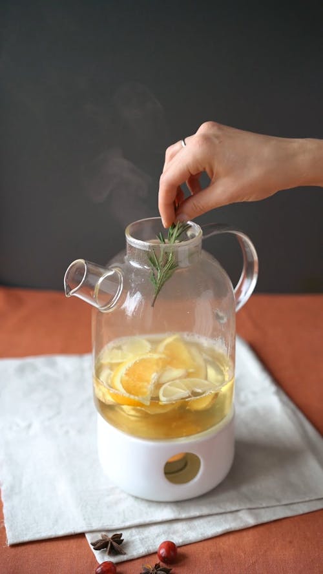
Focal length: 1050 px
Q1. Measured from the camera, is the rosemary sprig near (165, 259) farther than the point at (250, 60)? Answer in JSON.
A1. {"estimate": false}

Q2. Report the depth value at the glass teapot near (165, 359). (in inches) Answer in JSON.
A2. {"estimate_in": 37.5}

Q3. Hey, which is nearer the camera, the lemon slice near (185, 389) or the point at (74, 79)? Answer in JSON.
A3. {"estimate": "lemon slice near (185, 389)"}

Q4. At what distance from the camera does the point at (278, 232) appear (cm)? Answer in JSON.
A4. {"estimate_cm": 139.7}

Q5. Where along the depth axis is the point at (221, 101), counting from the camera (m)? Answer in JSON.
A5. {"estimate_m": 1.297}

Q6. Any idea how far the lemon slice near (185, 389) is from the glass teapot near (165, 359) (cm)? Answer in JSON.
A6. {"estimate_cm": 3.8}

